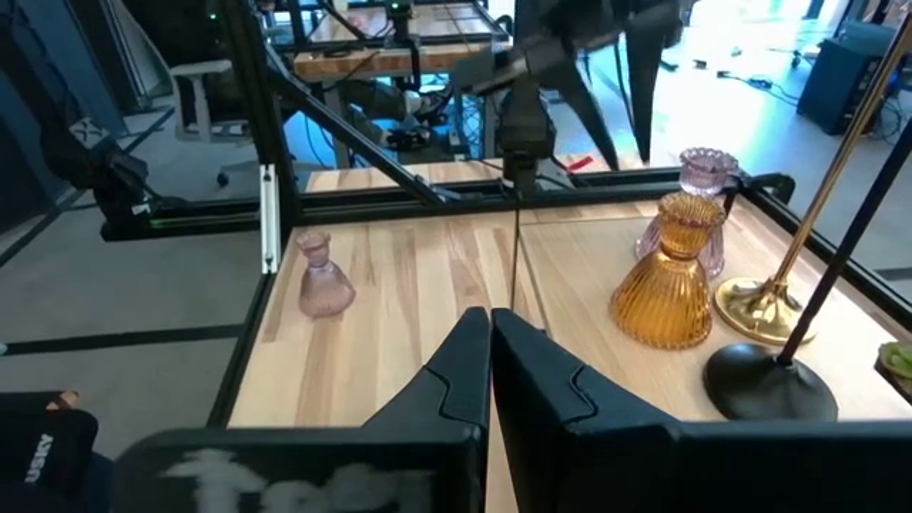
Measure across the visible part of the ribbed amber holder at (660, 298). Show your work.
True size ≈ 10.3 cm
Edge pixels: (655, 347), (675, 193)
Size in pixels = sqrt((675 - 655)^2 + (347 - 193)^2) = 155 px
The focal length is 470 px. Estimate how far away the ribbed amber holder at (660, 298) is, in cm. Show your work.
Distance = focal length * true size / size in pixels = 470 * 10.3 / 155 = 31.2 cm
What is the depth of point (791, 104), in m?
3.346
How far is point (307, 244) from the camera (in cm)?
51.8
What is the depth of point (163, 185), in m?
2.626
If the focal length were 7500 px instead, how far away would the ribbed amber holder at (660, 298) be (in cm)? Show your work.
Distance = focal length * true size / size in pixels = 7500 * 10.3 / 155 = 498.4 cm
